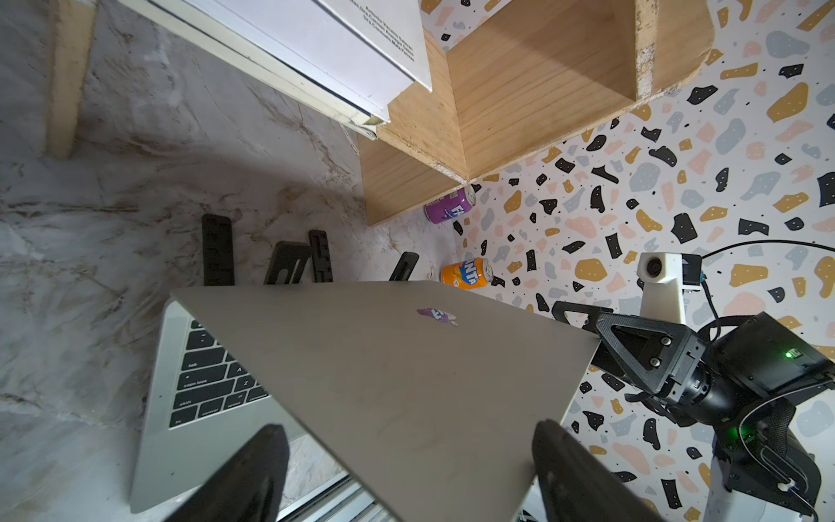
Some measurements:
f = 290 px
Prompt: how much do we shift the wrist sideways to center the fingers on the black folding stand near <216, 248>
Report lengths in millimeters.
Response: left by 227

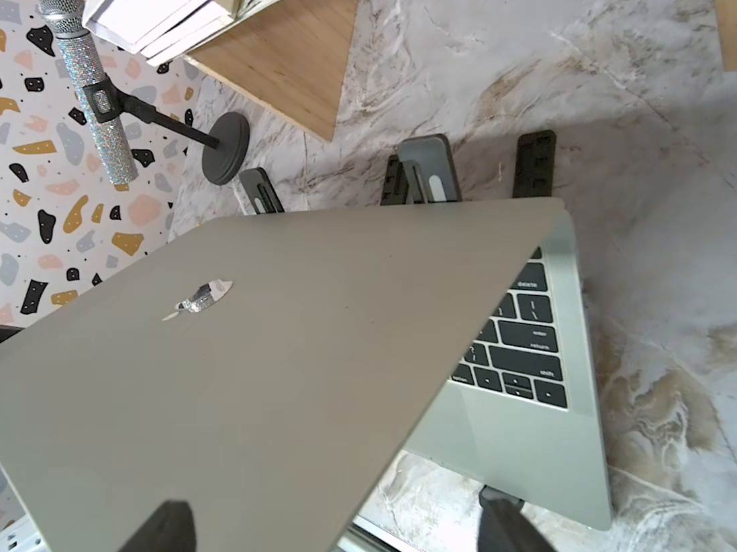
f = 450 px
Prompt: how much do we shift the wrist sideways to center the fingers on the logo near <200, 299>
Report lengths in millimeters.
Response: left by 79

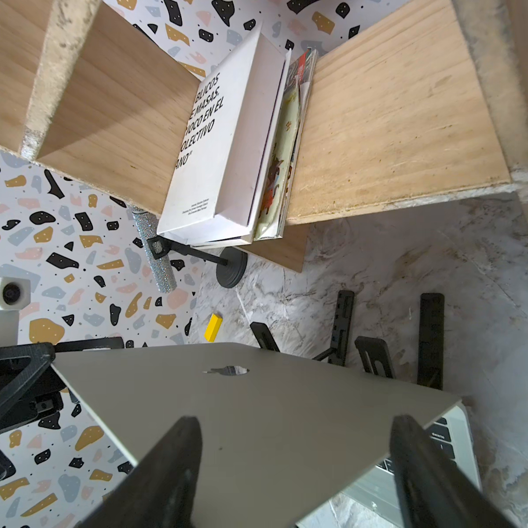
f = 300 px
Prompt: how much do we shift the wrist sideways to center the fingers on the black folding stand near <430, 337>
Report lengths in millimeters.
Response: right by 170

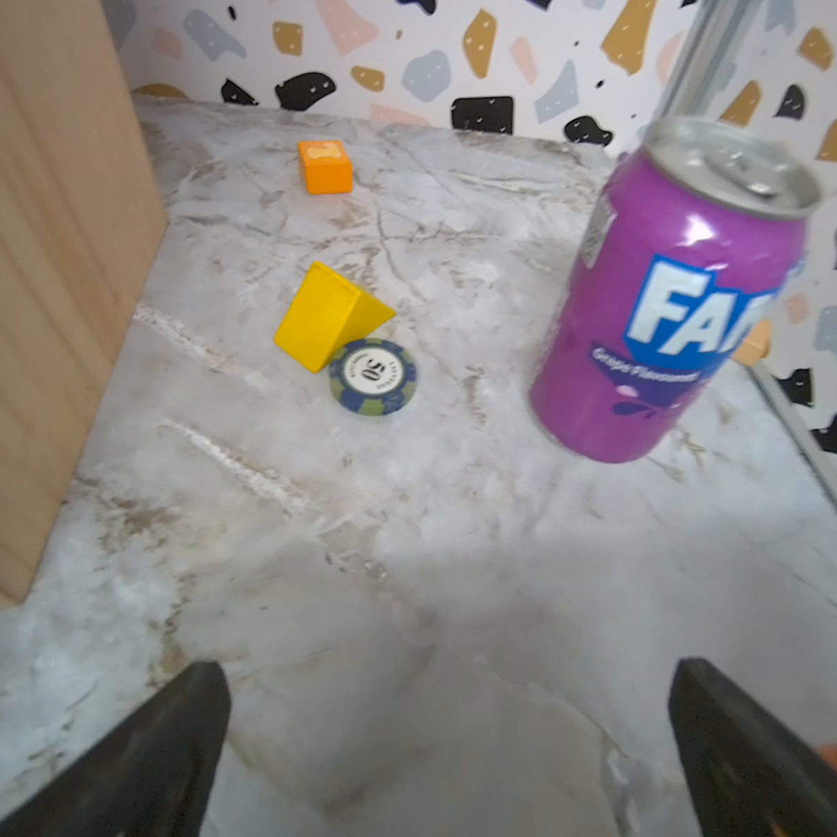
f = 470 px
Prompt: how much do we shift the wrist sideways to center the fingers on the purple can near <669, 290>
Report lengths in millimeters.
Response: right by 64

